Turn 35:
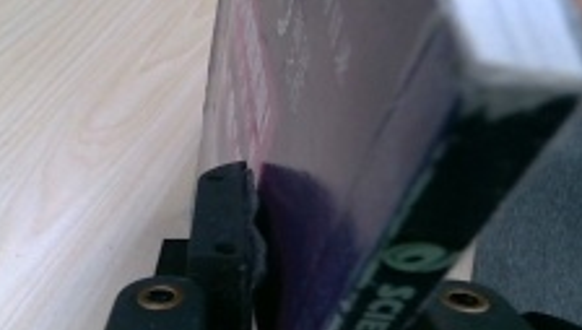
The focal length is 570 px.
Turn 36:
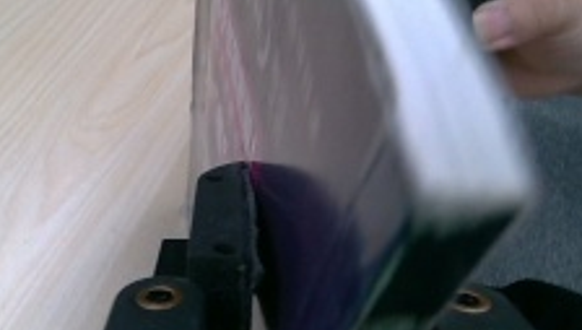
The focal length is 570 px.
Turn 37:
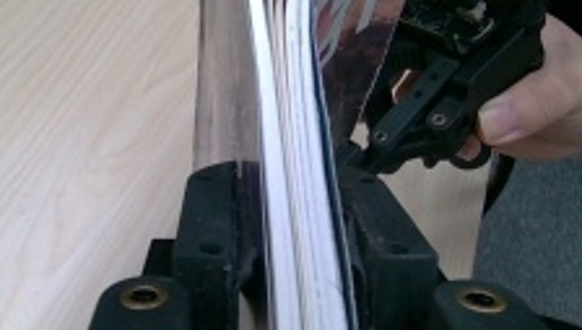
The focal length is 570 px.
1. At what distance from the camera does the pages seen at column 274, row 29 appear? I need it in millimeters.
85
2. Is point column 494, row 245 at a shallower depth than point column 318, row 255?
no
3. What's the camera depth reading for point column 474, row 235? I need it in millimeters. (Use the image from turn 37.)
391
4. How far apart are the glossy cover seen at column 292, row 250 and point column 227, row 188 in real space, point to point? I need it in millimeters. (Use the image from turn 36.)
29
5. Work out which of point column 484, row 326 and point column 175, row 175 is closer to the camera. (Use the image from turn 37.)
point column 484, row 326
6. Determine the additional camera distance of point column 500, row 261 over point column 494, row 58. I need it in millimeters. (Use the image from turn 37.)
961
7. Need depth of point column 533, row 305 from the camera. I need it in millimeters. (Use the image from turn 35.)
1167
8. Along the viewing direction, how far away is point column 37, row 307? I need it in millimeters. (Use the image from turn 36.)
287
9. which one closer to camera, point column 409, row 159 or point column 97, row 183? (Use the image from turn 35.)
point column 409, row 159
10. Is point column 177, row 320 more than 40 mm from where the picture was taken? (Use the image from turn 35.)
yes
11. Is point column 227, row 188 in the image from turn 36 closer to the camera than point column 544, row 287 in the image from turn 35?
yes
